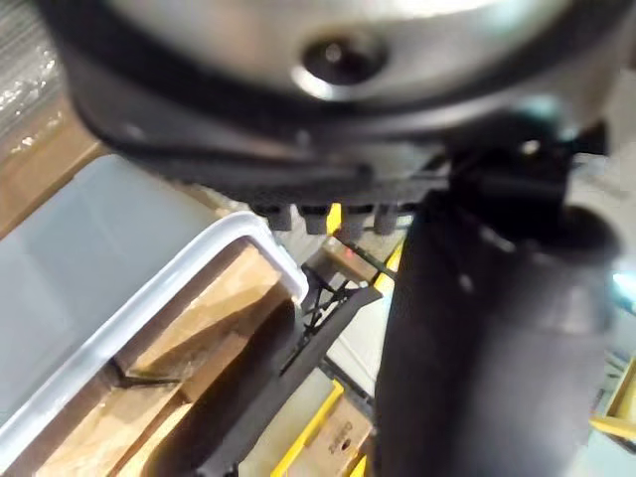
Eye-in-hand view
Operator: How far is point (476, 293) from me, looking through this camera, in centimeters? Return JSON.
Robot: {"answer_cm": 4.3}
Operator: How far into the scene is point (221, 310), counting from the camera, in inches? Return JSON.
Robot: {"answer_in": 17.1}
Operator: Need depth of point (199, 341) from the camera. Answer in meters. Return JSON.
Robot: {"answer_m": 0.434}
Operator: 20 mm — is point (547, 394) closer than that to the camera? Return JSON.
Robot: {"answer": false}
